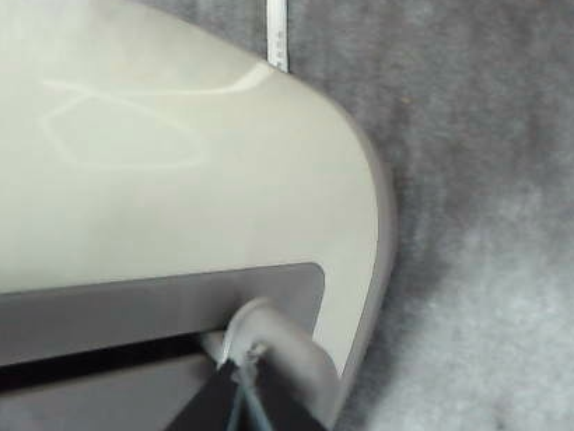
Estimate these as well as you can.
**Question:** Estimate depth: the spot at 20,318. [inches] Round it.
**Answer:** About 4 inches.

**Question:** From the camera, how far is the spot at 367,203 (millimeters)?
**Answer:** About 166 millimeters.

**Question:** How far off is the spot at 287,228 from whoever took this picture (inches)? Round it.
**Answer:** About 6 inches.

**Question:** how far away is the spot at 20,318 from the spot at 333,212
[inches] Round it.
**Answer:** About 3 inches.

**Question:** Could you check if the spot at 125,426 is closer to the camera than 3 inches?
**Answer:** No.

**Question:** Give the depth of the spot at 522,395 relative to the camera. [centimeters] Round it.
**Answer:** About 17 centimeters.

